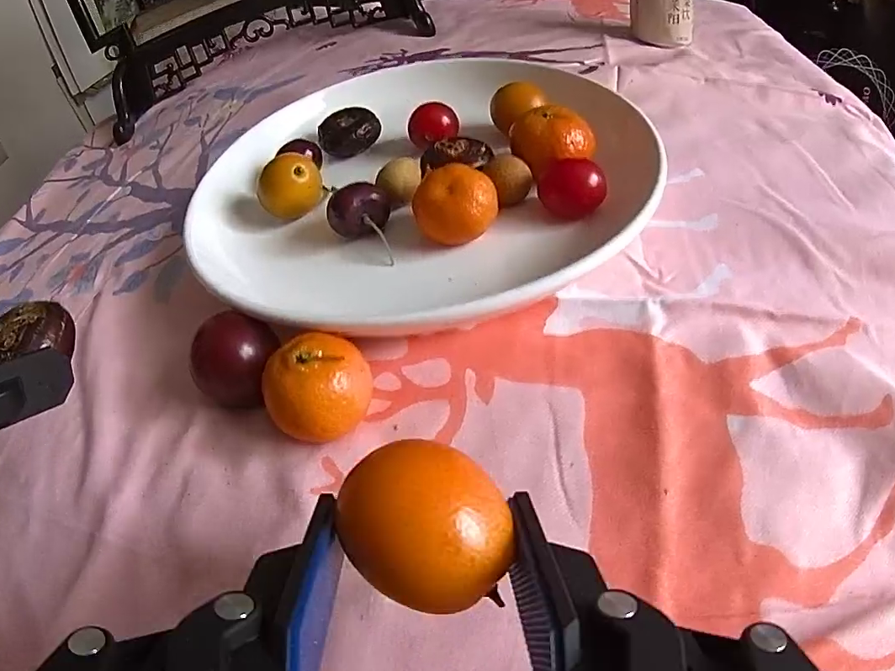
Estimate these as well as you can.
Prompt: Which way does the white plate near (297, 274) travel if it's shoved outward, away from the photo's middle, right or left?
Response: Left

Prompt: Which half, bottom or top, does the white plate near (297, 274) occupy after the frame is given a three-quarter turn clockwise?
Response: Bottom

